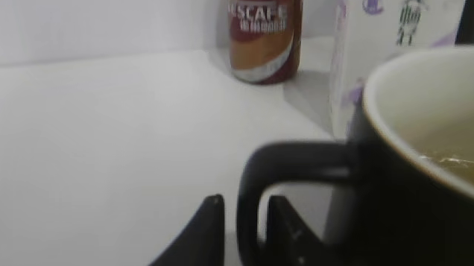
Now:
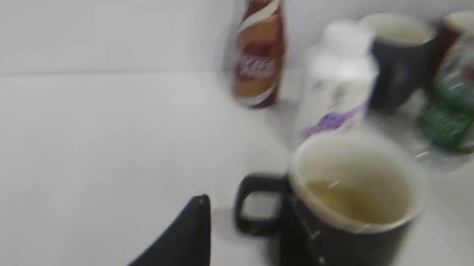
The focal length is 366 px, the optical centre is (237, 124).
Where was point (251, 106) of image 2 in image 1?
[260, 82]
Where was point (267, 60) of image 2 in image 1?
[274, 6]
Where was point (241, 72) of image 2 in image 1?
[238, 29]
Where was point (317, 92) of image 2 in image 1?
[370, 17]
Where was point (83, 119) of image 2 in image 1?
[9, 123]
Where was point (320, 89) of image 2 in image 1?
[377, 9]
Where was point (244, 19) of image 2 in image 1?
out of view
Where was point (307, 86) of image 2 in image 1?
[349, 14]
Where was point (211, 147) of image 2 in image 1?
[201, 141]
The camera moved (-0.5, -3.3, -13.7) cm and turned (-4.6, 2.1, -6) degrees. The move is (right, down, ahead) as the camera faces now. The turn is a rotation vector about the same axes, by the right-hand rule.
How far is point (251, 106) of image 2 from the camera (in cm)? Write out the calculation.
In image 1: (260, 82)
Lens distortion: small
With the camera's turn undone = (260, 82) rotated by (4.6, -2.1, 6) degrees = (253, 54)
Shift in y = 54 − 106 = -52 px
Pixels from centre = 54 − 124 = -70 px
Depth = (focal length × move down − pixels from centre × move ahead) / shift = (366 × (-3.3) − (-70) × (-13.7)) / (-52) = (-1207.8 − 959) / (-52) = -2166.8 / (-52) = 41.7 cm
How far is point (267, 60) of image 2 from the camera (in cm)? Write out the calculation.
In image 1: (274, 6)
Lens distortion: small
With the camera's turn undone = (274, 6) rotated by (4.6, -2.1, 6) degrees = (275, -23)
Shift in y = -23 − 60 = -83 px
Pixels from centre = -23 − 124 = -147 px
Depth = (focal length × move down − pixels from centre × move ahead) / shift = (366 × (-3.3) − (-147) × (-13.7)) / (-83) = (-1207.8 − 2013.9) / (-83) = -3221.7 / (-83) = 38.8 cm
